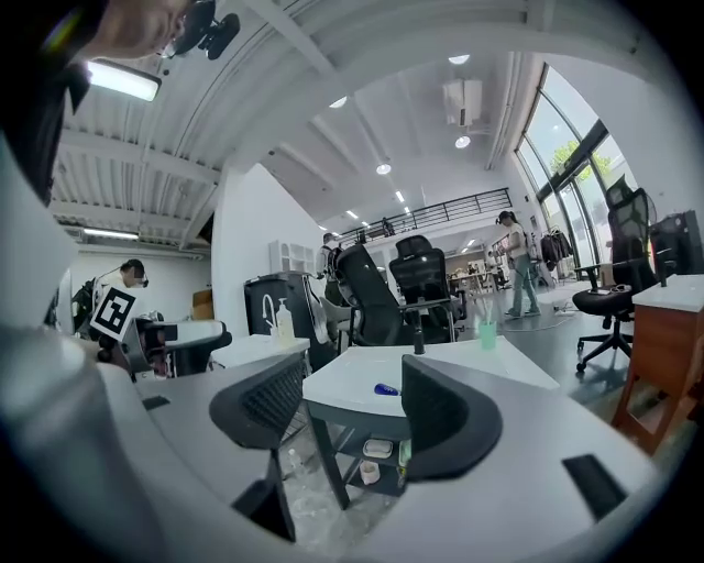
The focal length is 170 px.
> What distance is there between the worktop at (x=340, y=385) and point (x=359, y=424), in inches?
5.2 in.
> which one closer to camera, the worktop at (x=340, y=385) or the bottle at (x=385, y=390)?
The bottle.
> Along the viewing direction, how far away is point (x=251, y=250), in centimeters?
247.7 cm.
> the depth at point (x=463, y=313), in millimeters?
1307 mm.
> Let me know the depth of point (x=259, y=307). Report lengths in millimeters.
1460 mm.
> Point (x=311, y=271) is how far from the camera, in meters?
3.451 m.
